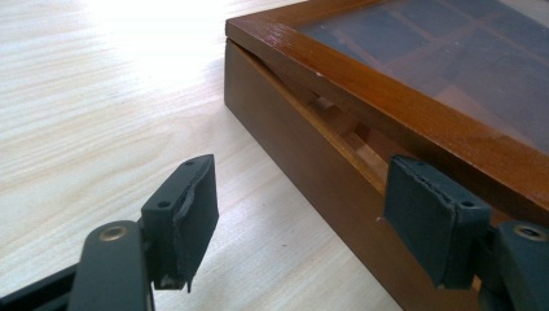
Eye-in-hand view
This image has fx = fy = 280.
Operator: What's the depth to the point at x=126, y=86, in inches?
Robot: 7.5 in.
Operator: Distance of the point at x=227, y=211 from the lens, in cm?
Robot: 15.2 cm.
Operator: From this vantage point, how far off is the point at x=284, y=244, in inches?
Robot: 5.8 in.
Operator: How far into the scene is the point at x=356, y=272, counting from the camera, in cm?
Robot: 14.5 cm.
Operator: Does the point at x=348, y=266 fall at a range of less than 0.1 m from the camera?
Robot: No.
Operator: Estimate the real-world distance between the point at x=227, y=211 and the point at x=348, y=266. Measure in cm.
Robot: 7.0 cm.
